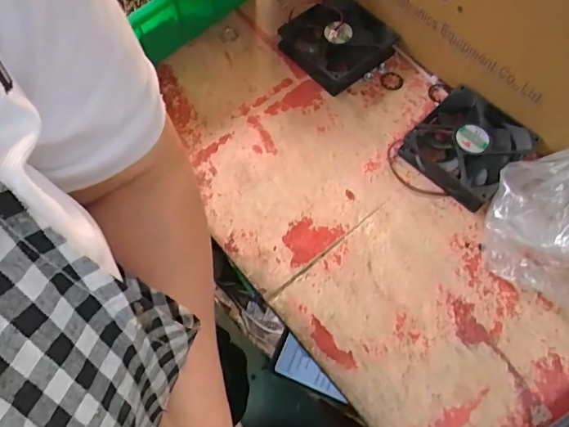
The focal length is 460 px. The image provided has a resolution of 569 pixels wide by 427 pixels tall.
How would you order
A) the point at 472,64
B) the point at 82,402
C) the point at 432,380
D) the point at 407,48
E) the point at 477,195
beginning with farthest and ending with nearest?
the point at 407,48, the point at 472,64, the point at 477,195, the point at 432,380, the point at 82,402

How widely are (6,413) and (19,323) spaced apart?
2.4cm

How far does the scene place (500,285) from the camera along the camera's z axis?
15.19 inches

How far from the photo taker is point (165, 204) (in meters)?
0.27

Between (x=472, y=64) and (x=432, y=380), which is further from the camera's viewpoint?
(x=472, y=64)

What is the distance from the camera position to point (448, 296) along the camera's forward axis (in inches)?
15.01

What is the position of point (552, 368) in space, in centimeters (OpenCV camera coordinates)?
(20.9, 12.1, 35.8)

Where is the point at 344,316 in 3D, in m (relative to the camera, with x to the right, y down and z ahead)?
(0.050, 0.085, 0.378)

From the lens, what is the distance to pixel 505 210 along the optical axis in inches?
14.72

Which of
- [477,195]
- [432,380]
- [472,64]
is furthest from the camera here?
[472,64]

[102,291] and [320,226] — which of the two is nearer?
[102,291]

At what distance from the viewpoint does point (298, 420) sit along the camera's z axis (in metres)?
1.00

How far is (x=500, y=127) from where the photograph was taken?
0.43 metres

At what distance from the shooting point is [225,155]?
0.44 meters

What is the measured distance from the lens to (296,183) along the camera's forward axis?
433 millimetres

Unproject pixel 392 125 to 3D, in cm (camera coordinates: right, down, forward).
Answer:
(10.7, -8.8, 45.7)

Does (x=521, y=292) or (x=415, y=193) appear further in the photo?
(x=415, y=193)

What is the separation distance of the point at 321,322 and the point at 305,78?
0.26 metres

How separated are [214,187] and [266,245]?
0.08 m

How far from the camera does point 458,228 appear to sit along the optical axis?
1.337 feet

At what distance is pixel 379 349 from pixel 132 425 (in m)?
0.23

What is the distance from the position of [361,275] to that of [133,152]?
0.23m

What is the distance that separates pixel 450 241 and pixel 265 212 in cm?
16.5
